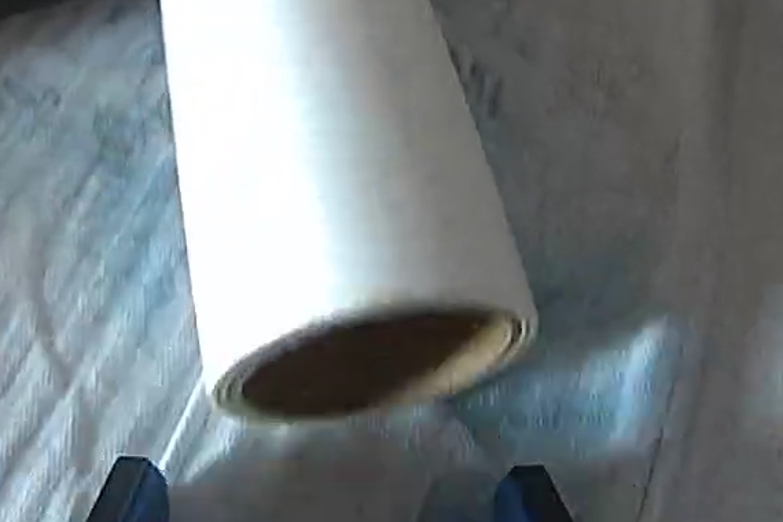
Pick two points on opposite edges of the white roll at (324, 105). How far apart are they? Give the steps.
Physical size ≈ 4.0 cm
Edge pixels: (173, 138), (456, 78)
Apparent size = sqrt((456 - 173)^2 + (138 - 78)^2) = 289 px
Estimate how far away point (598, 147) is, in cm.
16.3
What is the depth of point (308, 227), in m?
0.10
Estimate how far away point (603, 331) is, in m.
0.15
